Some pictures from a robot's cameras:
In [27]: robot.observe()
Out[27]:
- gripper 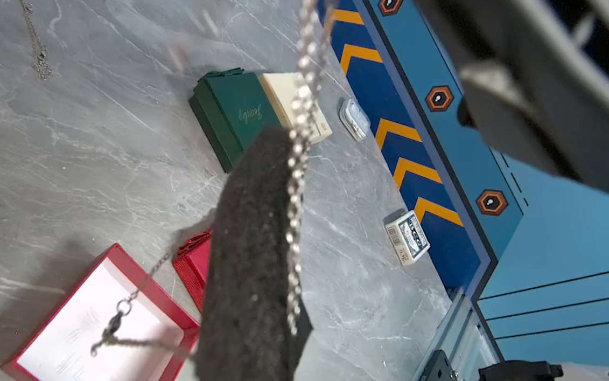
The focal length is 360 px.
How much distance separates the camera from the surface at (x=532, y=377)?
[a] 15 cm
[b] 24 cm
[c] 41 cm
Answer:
c
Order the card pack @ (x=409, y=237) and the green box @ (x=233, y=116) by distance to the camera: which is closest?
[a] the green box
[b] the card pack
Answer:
a
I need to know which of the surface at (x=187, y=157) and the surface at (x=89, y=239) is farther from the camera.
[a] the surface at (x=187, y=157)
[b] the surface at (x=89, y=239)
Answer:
a
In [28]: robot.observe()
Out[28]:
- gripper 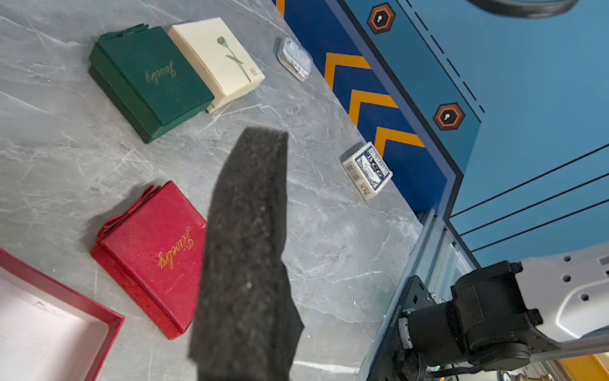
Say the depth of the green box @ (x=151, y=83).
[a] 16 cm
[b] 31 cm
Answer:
b
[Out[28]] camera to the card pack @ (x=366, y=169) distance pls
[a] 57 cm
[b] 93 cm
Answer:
a
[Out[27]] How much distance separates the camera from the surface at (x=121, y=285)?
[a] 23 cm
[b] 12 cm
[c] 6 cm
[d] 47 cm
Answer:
a
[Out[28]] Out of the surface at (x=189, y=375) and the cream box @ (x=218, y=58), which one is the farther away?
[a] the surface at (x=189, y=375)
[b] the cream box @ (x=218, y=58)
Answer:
b
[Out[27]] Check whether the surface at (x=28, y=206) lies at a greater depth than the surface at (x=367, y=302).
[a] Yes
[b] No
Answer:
b
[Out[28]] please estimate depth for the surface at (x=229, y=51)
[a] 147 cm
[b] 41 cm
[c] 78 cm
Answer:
b
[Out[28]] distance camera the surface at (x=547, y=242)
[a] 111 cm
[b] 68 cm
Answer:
b
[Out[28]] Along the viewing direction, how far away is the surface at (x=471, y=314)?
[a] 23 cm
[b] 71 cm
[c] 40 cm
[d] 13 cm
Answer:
c
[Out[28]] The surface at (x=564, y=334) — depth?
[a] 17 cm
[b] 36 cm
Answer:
b
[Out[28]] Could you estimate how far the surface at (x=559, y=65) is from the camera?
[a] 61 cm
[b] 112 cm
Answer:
a
